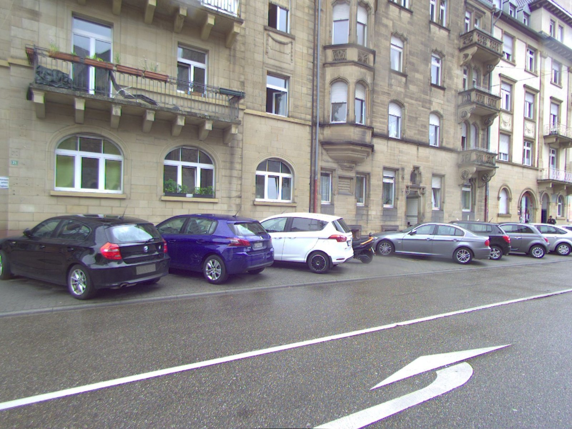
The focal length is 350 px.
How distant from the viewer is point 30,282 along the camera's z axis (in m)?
7.09

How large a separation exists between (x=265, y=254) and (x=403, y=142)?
14606 millimetres

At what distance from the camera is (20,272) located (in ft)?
23.4

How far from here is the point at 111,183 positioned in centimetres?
1236

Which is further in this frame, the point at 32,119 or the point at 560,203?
the point at 560,203

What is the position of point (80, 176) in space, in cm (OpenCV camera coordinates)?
(-683, -123, 1176)

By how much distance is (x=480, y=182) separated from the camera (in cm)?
2375

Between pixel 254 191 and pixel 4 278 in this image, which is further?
pixel 254 191

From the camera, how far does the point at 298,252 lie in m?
9.80

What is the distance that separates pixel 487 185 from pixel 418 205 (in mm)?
7475

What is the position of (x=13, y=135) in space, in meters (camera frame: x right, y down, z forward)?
(-8.08, -2.25, 10.54)

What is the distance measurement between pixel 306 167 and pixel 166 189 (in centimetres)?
657

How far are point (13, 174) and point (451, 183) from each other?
22.3 meters

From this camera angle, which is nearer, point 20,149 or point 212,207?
point 20,149

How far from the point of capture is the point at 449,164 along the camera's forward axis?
73.5 ft

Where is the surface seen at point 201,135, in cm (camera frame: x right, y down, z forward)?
(-319, -284, 1325)

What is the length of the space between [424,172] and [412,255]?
29.3 feet

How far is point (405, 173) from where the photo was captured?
66.4ft

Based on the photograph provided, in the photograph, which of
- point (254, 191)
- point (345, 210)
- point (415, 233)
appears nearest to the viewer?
point (415, 233)

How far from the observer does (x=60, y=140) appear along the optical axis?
11.6 m

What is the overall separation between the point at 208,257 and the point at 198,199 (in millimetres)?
6022

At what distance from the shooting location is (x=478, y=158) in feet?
73.7

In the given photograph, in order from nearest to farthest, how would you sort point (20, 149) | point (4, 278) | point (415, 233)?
point (4, 278)
point (20, 149)
point (415, 233)
